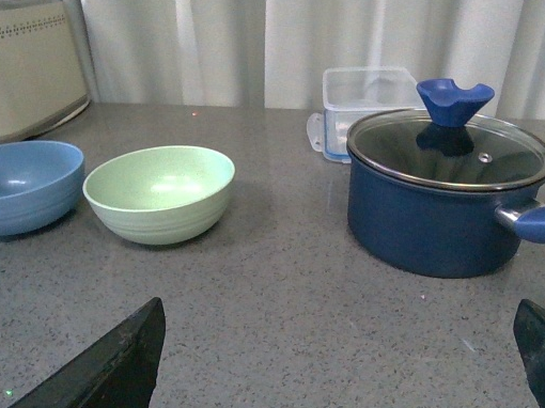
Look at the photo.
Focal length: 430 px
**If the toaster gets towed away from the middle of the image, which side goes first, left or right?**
Left

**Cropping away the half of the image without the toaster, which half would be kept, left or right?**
Left

